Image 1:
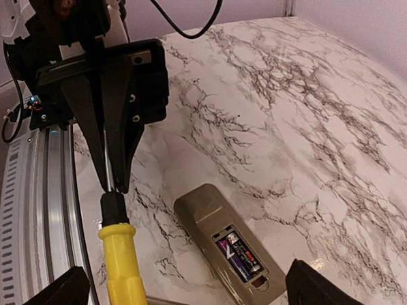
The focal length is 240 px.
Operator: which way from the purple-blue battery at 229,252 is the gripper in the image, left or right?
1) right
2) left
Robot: 2) left
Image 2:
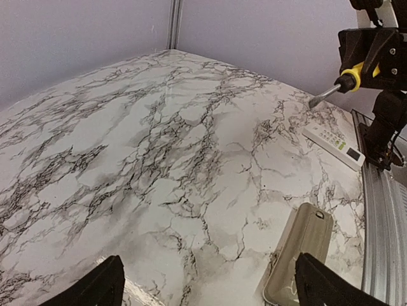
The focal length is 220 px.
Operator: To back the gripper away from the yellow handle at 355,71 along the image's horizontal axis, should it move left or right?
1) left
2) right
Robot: 1) left
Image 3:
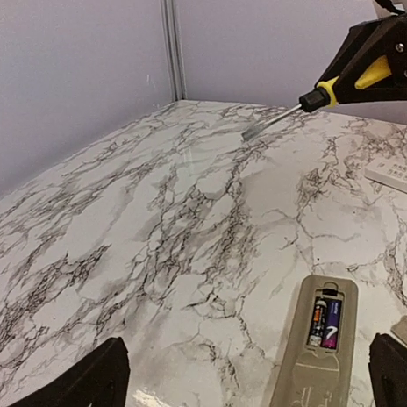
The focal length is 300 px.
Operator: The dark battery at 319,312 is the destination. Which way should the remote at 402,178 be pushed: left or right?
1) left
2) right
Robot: 1) left
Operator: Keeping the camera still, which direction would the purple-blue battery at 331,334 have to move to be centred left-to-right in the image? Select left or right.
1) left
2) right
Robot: 1) left
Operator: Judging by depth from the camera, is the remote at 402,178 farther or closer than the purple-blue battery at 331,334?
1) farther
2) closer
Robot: 1) farther
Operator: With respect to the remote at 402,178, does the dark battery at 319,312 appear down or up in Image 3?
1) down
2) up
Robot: 1) down
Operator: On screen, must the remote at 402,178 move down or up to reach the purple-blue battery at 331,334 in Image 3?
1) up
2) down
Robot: 2) down
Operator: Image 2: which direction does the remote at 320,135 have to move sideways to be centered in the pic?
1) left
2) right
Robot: 1) left
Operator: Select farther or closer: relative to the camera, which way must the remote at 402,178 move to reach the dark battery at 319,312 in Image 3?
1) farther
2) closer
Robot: 2) closer
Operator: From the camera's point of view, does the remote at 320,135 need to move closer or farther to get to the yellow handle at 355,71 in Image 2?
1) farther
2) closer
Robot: 2) closer
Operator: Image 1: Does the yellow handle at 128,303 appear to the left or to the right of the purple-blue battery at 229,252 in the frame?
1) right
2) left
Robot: 2) left
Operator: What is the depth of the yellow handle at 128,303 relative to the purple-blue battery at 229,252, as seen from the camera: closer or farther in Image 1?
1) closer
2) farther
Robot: 1) closer
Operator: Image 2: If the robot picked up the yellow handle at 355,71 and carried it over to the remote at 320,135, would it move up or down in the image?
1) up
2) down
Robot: 2) down
